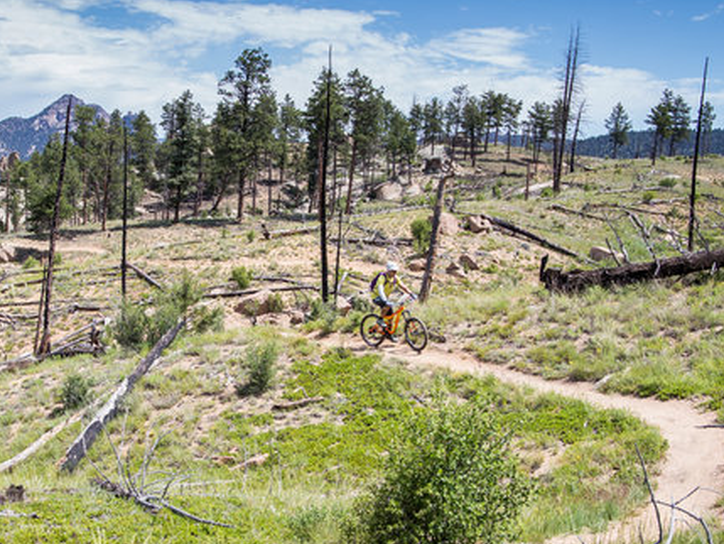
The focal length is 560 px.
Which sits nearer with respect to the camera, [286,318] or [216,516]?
[216,516]

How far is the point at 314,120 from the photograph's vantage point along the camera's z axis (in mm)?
47279

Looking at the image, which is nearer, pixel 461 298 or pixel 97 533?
pixel 97 533

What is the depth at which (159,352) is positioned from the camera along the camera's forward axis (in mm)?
15492

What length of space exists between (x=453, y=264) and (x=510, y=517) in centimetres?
2443

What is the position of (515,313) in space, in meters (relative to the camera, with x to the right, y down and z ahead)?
(3.94, 1.14, 16.49)

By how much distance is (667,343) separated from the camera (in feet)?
42.7

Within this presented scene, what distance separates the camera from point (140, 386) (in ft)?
45.2

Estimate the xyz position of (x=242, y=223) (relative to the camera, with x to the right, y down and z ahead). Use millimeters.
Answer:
(-11357, -4495, 51405)

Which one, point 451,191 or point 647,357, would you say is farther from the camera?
point 451,191

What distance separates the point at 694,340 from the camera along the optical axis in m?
13.0

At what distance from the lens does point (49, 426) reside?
12.7m

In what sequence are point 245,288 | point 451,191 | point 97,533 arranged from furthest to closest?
point 451,191 > point 245,288 > point 97,533

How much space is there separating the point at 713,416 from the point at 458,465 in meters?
6.38

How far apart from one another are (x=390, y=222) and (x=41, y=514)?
35.9 meters

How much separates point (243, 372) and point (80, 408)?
14.3ft

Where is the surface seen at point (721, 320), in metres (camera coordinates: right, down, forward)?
(7.15, 1.01, 13.48)

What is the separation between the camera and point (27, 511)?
6.27m

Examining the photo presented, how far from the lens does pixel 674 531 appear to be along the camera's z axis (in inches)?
249

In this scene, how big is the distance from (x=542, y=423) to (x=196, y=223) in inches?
1881

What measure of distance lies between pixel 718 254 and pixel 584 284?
3084 mm

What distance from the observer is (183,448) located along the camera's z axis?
36.2ft

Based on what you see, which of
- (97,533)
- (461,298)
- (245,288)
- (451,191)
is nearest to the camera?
(97,533)
